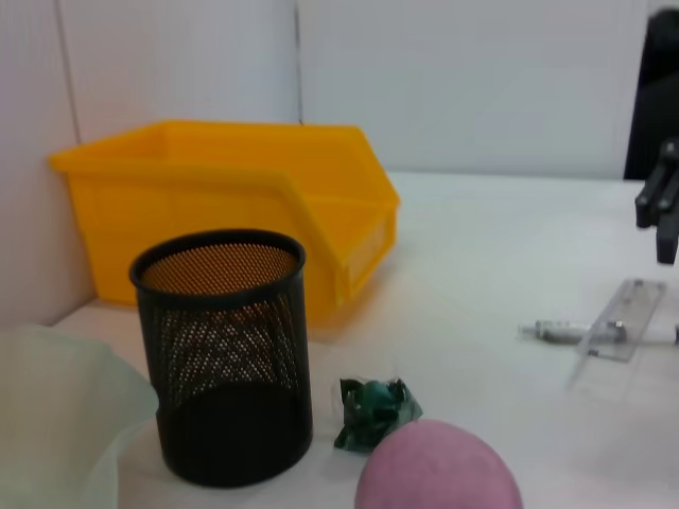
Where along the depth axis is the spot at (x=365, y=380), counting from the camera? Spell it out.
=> Fifteen inches
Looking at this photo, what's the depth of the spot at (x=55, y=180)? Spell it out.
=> Eighteen inches
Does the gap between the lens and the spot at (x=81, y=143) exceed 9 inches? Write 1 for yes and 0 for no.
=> 1
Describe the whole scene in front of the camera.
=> A white tabletop with pale panels behind it holds a yellow-orange open bin and a black mesh cup. In front are a small item in shiny green wrapping, a rounded pink object and a pale, thin-edged object at the left edge. On the right lie a pen and a clear flat strip, with part of something black at the edge of the view.
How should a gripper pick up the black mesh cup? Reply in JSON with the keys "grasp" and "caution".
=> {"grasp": "Pinch the rim with one finger inside and one outside, then lift straight up", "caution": "Use light force so the mesh does not bend, and avoid bumping the nearby items"}
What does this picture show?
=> It shows a white table with an orange bin, a black mesh cup and several small objects on it.
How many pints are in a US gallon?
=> Eight pints
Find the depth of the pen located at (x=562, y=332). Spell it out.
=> Sixteen inches
